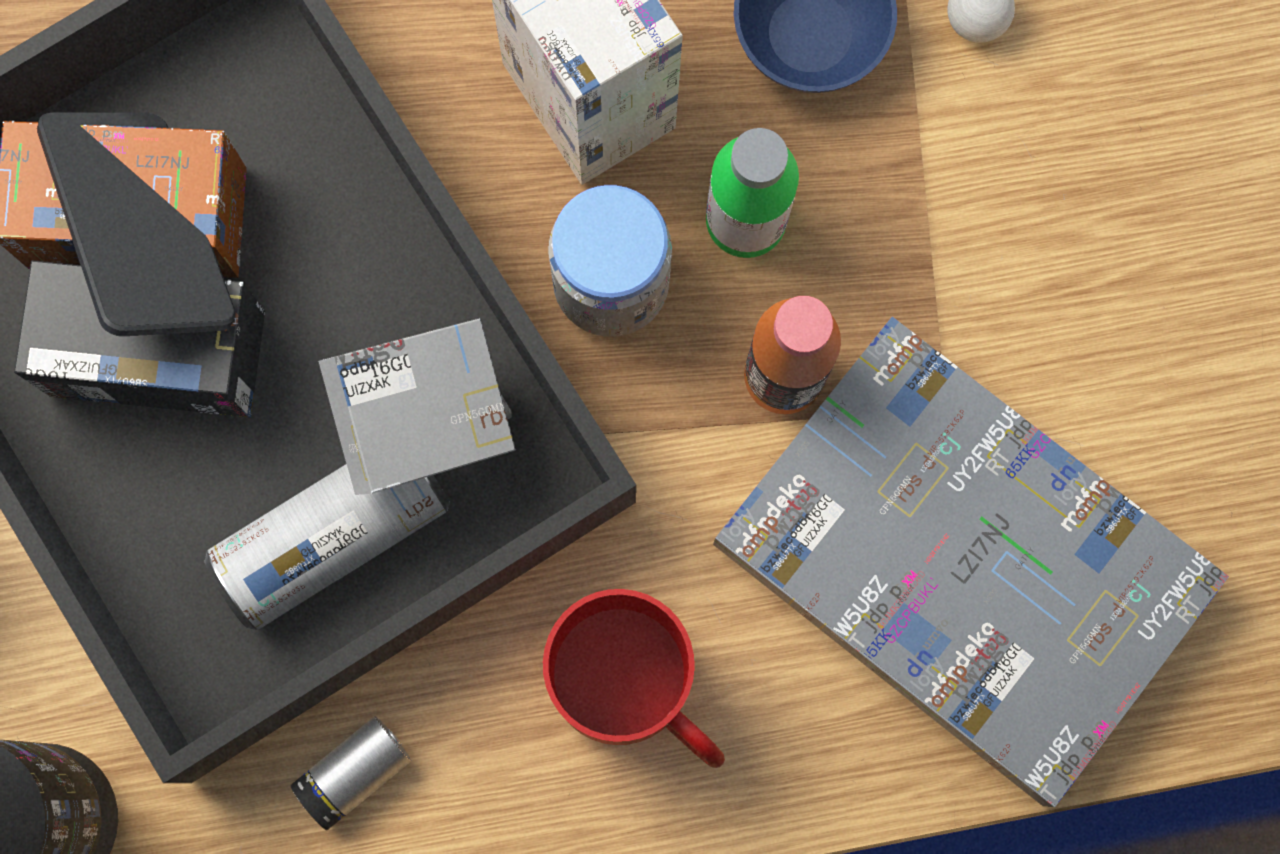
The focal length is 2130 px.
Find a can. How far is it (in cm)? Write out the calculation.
Location: (315, 543)
Opposite edges: (222, 596), (402, 484)
Size in pixels = sqrt((402 - 222)**2 + (596 - 484)**2) = 212 px
Real size ~ 11.6 cm
Depth = focal length * real size / size in pixels = 2130 * 11.6 / 212 = 116.5 cm
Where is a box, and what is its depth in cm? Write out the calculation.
Location: (134, 364)
Opposite edges: (21, 326), (259, 351)
Size in pixels = sqrt((259 - 21)**2 + (351 - 326)**2) = 239 px
Real size ~ 13.3 cm
Depth = focal length * real size / size in pixels = 2130 * 13.3 / 239 = 118.5 cm
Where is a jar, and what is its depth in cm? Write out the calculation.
Location: (610, 260)
Opposite edges: (550, 261), (670, 261)
Size in pixels = 670 - 550 = 120 px
Real size ~ 6.6 cm
Depth = focal length * real size / size in pixels = 2130 * 6.6 / 120 = 117.2 cm
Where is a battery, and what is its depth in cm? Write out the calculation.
Location: (350, 773)
Opposite edges: (306, 810), (395, 736)
Size in pixels = sqrt((395 - 306)**2 + (810 - 736)**2) = 116 px
Real size ~ 6.3 cm
Depth = focal length * real size / size in pixels = 2130 * 6.3 / 116 = 115.7 cm
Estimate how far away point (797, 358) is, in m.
1.134
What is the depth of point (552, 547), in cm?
120.2
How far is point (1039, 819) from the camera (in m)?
1.614
